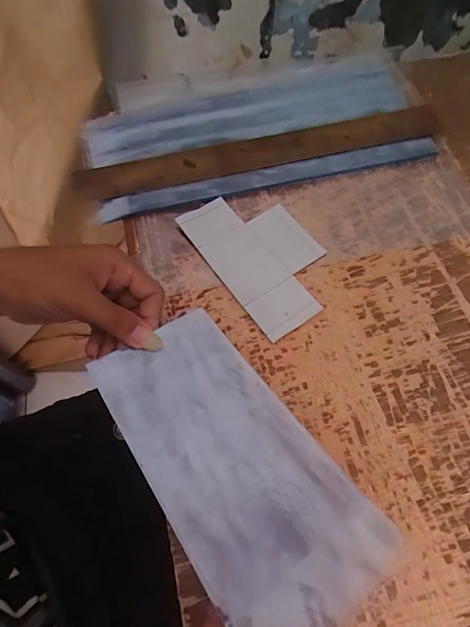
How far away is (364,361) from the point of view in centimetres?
32.5

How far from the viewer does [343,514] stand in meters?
0.22

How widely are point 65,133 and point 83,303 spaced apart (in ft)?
1.99

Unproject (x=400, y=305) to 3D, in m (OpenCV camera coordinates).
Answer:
(0.156, -0.007, 0.349)

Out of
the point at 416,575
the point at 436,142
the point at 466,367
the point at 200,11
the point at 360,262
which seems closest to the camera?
the point at 416,575

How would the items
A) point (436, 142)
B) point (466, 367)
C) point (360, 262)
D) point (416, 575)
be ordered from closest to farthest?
point (416, 575), point (466, 367), point (360, 262), point (436, 142)

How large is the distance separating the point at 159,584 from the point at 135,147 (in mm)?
479

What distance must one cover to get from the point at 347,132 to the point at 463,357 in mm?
283

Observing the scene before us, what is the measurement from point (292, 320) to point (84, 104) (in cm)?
61.0

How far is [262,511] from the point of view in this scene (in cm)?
22.5

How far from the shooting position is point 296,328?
1.105 feet

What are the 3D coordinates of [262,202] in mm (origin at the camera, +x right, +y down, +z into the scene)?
(30, -121, 405)

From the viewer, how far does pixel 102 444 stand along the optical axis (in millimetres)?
428

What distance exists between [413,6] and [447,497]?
951 millimetres

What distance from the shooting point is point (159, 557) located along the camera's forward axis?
39.2 cm

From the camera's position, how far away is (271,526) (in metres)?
0.22

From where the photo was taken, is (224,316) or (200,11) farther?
(200,11)

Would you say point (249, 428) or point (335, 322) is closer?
point (249, 428)

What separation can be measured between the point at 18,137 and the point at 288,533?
827mm

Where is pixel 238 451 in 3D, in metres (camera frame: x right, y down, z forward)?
(0.002, 0.092, 0.248)

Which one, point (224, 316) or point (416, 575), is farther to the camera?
point (224, 316)

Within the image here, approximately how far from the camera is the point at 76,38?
2.172 ft

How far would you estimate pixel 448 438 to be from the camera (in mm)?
296
